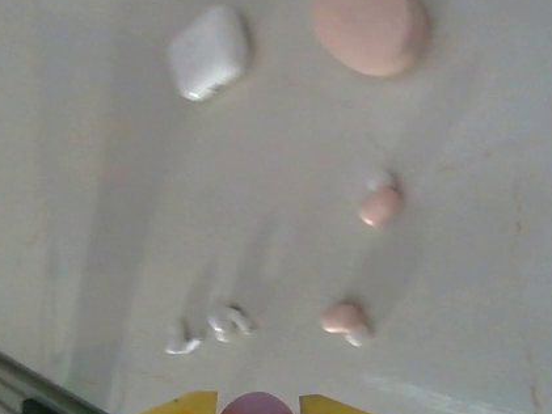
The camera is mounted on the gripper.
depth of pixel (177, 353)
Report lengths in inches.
About 14.9in

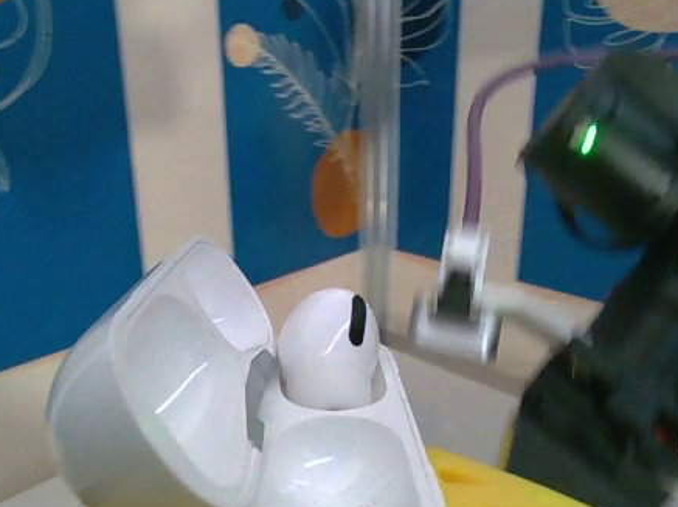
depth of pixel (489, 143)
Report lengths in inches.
About 32.4in

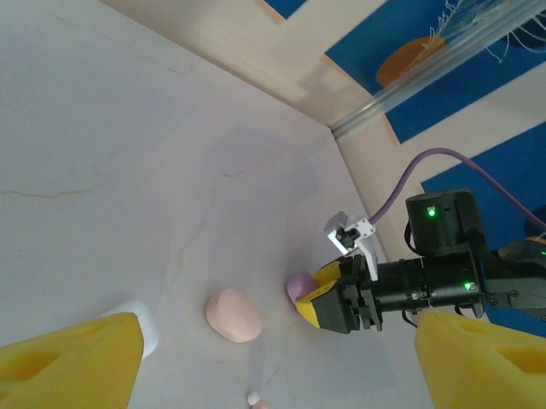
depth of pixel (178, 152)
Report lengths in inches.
About 15.8in

